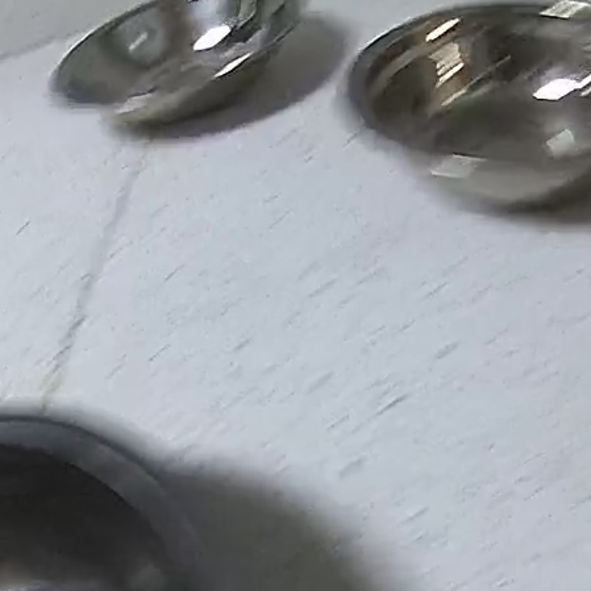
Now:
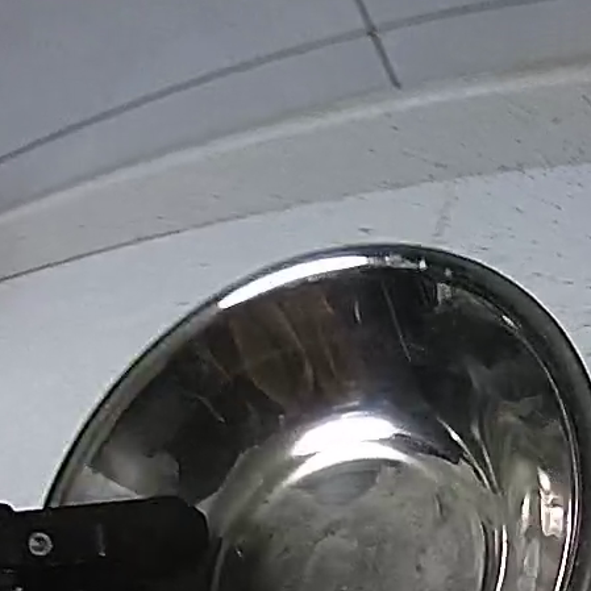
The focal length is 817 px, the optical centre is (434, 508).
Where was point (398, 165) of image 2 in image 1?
out of view
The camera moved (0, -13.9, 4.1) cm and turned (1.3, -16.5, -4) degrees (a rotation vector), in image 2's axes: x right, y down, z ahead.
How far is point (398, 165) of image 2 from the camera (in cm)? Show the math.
Same point in image 1: out of view, so can't triangulate
Depth ≈ 41.3 cm
